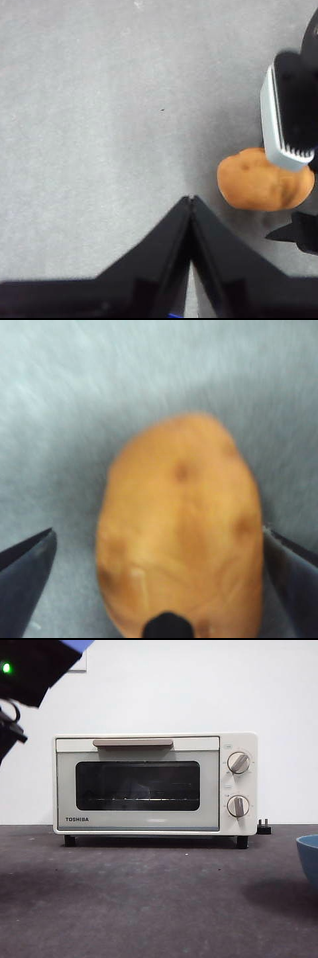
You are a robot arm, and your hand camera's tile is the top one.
In camera coordinates, the potato at <261, 177> has a depth of thirty-five centimetres.
With respect to the fingers, the potato at <261, 177> is located on the right.
